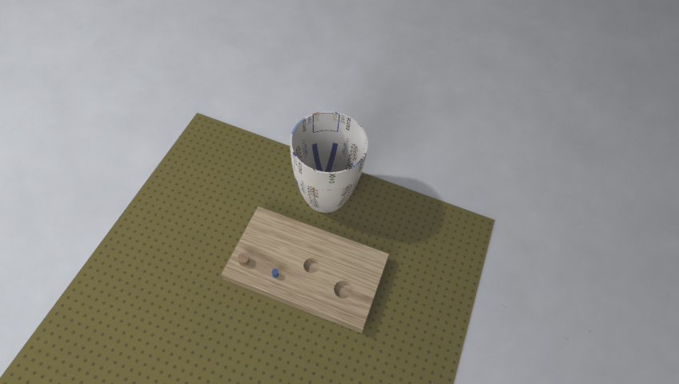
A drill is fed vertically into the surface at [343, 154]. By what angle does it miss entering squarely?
81°
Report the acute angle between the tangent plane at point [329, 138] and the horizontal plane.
85°
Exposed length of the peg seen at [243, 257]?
0.01 m
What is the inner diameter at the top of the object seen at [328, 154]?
0.07 m
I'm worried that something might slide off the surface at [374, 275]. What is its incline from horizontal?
0°
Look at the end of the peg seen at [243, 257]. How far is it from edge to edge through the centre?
0.01 m
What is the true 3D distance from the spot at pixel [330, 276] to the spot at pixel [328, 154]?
0.14 m
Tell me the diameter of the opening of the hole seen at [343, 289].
0.02 m
